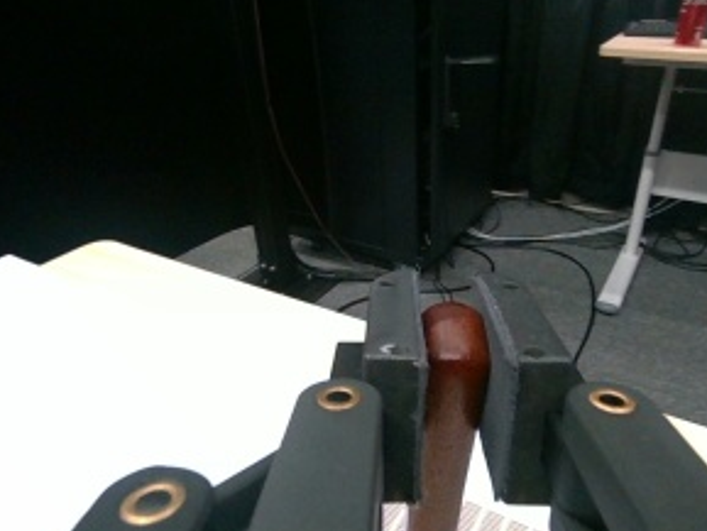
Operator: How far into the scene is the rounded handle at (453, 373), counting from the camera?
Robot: Maybe 8.7 cm.
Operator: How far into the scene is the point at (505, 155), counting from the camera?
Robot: Maybe 220.2 cm.
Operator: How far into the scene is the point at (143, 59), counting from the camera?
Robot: Maybe 127.3 cm.
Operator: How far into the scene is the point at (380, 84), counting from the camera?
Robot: Maybe 139.2 cm.
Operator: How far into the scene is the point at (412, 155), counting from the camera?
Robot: Maybe 145.8 cm.
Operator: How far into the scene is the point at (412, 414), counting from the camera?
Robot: Maybe 7.6 cm.
